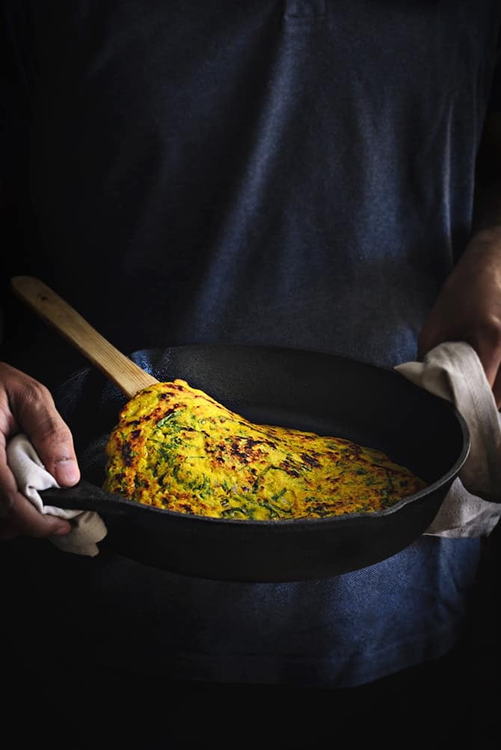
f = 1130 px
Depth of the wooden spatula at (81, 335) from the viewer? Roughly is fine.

77 centimetres

